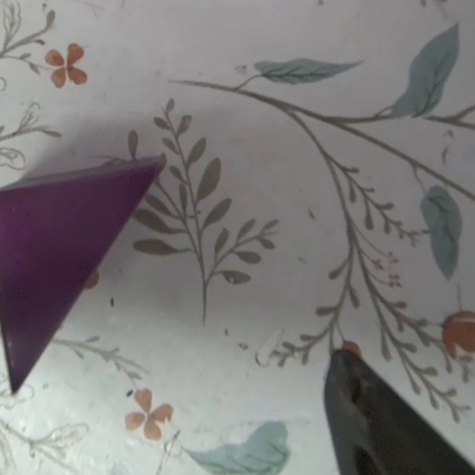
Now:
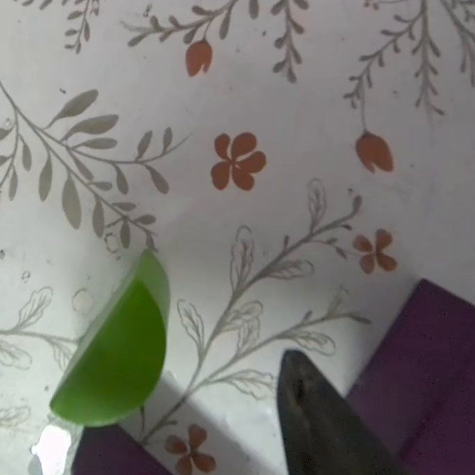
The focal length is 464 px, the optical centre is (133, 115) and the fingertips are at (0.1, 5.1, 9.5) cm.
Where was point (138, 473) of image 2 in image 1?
out of view
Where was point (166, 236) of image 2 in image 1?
out of view
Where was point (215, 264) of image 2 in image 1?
out of view
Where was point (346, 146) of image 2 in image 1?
out of view
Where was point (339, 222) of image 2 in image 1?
[32, 37]
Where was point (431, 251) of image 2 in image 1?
[120, 64]
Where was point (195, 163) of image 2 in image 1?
out of view
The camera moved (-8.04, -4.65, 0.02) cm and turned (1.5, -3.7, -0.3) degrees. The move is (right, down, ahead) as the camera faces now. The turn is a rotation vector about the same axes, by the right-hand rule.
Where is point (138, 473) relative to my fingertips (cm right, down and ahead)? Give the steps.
In image 1: out of view, so can't triangulate
Depth ≈ 12.5 cm
Right of the camera ≈ 0.1 cm
Down from the camera ≈ 9.0 cm
Offset = (right, down, depth) − fingertips = (0.1, 9.0, 12.5) − (0.1, 5.1, 9.5) = (0.0, 3.9, 3.0) cm
Between the fingers? no
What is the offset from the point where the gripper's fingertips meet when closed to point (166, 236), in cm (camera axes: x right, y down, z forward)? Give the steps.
In image 1: out of view, so can't triangulate
Depth ≈ 13.9 cm
Right of the camera ≈ 1.0 cm
Down from the camera ≈ 3.4 cm
Offset = (right, down, depth) − fingertips = (1.0, 3.4, 13.9) − (0.1, 5.1, 9.5) = (0.9, -1.7, 4.4) cm
Between the fingers? no
